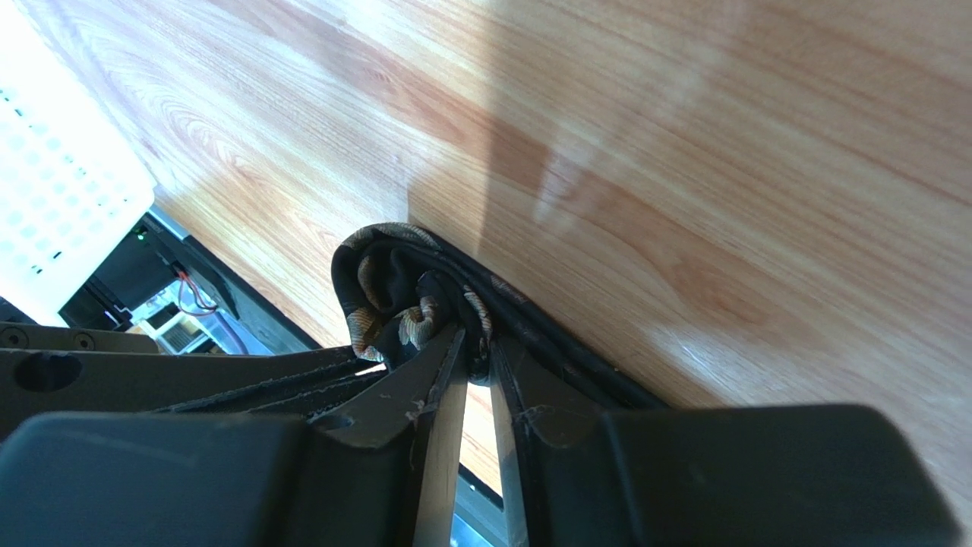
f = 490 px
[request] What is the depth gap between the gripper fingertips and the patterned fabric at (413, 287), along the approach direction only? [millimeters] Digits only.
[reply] 6
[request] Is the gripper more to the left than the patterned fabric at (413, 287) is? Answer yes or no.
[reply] no
